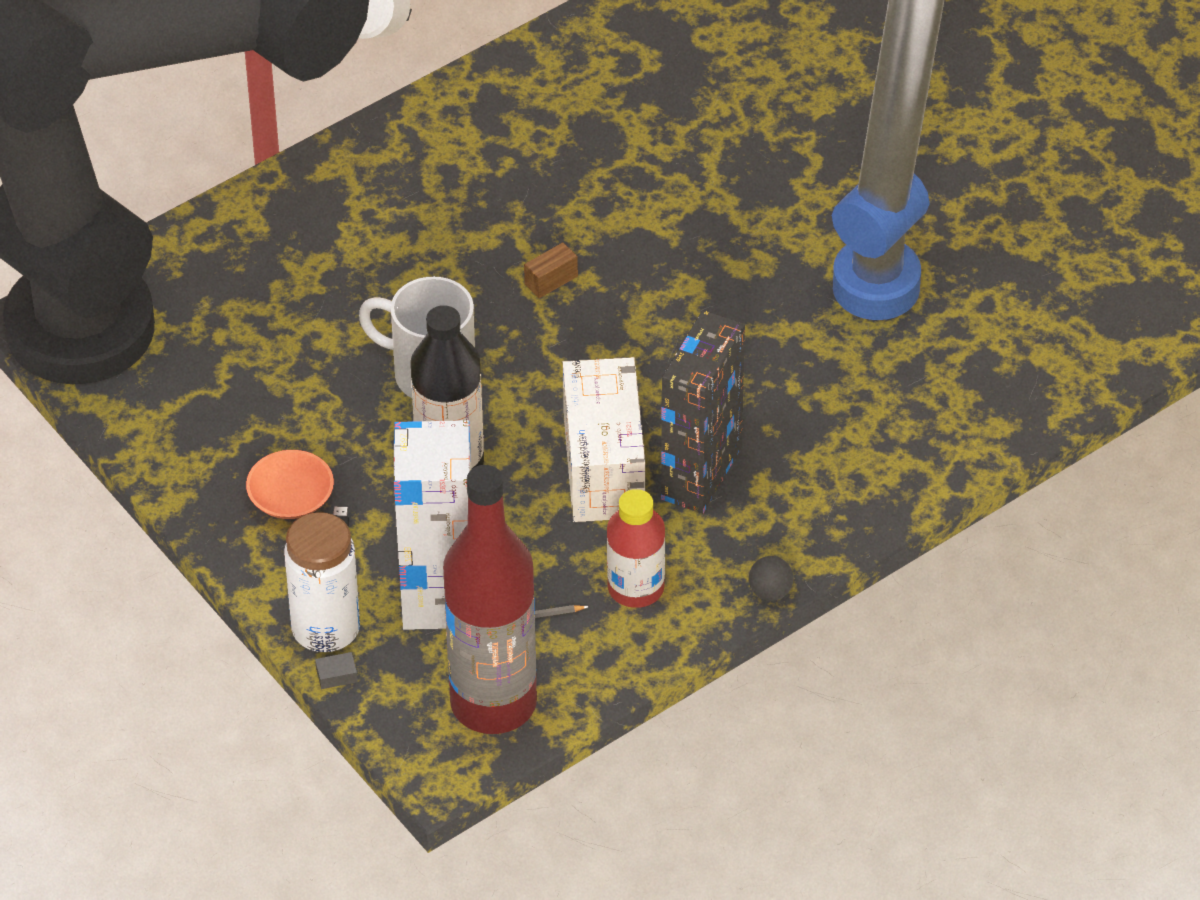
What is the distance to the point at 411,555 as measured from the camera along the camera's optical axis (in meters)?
4.071

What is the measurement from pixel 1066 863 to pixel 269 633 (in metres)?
0.988

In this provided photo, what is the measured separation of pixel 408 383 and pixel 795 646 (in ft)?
2.470

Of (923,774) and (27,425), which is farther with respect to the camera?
(27,425)

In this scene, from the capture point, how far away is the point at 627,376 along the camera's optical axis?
13.896 feet

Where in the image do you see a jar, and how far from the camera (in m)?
(322, 582), 4.053 m

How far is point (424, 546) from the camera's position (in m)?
4.062

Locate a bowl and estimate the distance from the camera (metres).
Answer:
[289, 484], 4.255 metres

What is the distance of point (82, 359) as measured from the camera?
14.152 ft

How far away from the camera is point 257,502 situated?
4.223 metres

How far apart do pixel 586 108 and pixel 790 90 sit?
0.200 m

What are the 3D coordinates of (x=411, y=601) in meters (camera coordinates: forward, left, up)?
(4.120, 0.166, -0.133)

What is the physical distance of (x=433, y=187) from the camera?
4.498 metres

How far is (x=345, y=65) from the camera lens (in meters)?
5.461

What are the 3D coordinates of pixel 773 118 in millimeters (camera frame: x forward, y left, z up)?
(4554, -168, 322)

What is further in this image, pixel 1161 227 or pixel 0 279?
pixel 0 279

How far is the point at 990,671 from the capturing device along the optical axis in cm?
488.2

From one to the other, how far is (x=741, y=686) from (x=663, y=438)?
0.745m

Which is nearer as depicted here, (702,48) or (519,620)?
(519,620)
